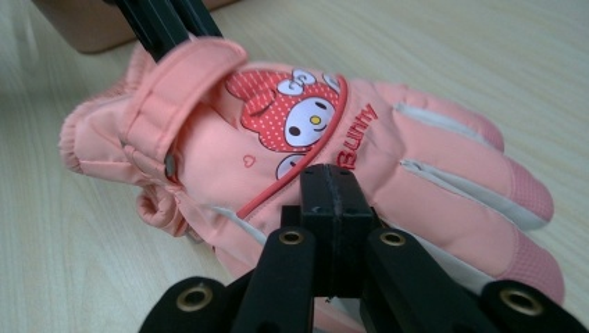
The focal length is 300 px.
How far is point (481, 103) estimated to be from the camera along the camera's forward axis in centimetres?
23.6

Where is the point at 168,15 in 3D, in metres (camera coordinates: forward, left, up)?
(0.116, 0.048, 0.058)

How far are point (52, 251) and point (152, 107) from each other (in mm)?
155

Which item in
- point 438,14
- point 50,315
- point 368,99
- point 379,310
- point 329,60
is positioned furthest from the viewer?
point 438,14

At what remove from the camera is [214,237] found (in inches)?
4.10

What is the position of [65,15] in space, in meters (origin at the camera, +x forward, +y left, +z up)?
(0.261, 0.199, 0.131)

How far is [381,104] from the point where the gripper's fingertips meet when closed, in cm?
3.9

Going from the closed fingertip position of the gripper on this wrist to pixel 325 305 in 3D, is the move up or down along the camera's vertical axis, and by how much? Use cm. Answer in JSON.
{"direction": "down", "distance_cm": 3.2}

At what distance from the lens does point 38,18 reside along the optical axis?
0.35 m

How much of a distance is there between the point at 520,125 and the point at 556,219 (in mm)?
76

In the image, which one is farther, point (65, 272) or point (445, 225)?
point (65, 272)

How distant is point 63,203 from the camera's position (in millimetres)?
206

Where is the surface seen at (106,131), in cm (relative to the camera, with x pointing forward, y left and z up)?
(11.3, 7.1, 1.3)

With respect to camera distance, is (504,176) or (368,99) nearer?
(504,176)

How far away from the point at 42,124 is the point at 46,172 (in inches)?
2.25

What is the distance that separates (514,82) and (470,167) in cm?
20.7

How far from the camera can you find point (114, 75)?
0.923ft

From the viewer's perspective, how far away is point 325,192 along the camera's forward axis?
0.267 feet

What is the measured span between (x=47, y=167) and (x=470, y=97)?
33.1 centimetres

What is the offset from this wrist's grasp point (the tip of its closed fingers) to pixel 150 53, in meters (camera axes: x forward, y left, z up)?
(0.019, 0.071, 0.056)

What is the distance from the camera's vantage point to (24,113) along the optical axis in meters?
0.26

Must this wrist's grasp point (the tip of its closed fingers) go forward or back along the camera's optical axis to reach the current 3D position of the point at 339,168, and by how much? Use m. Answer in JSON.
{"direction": "back", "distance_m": 0.020}

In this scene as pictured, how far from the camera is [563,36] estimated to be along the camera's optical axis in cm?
27.6

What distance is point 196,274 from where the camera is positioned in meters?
0.17

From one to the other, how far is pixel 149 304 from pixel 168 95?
0.13m

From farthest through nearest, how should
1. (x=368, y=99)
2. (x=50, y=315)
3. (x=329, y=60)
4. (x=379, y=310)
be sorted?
(x=329, y=60) → (x=50, y=315) → (x=368, y=99) → (x=379, y=310)

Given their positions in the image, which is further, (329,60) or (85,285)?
(329,60)
